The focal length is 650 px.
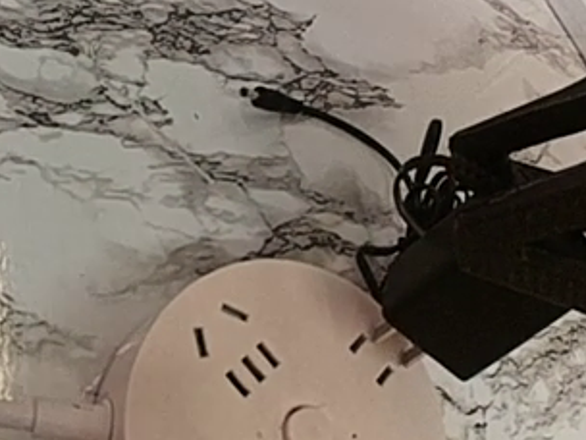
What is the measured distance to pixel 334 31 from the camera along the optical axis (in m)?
0.30

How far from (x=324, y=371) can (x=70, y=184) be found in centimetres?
9.5

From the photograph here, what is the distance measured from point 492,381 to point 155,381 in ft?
0.52

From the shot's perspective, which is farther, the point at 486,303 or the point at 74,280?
the point at 74,280

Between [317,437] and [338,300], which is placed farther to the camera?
[338,300]

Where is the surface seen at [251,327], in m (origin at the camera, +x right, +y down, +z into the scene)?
(-0.011, 0.028, 0.170)

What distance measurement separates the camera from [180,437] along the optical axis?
0.478 feet

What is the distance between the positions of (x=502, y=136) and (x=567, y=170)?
30 mm

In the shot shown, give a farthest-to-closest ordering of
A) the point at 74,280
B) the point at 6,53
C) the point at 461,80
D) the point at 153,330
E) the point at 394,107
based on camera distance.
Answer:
the point at 461,80
the point at 394,107
the point at 6,53
the point at 74,280
the point at 153,330

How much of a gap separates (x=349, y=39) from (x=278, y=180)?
103 millimetres

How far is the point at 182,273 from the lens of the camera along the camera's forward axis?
201mm

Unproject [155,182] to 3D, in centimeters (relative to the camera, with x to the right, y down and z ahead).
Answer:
(-4.5, -1.2, 21.0)

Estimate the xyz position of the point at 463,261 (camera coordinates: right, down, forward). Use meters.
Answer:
(0.040, 0.010, 0.148)

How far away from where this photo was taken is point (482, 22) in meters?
0.40

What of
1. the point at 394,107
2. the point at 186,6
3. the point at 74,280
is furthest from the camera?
the point at 394,107

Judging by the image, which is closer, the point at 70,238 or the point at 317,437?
the point at 317,437

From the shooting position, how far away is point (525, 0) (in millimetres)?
457

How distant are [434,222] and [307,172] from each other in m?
0.09

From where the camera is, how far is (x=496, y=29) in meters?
0.40

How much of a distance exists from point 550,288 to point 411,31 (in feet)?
0.75

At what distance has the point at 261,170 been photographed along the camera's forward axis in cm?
23.7

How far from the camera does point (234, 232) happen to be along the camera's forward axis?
21.8cm

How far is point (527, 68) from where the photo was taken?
0.40 metres
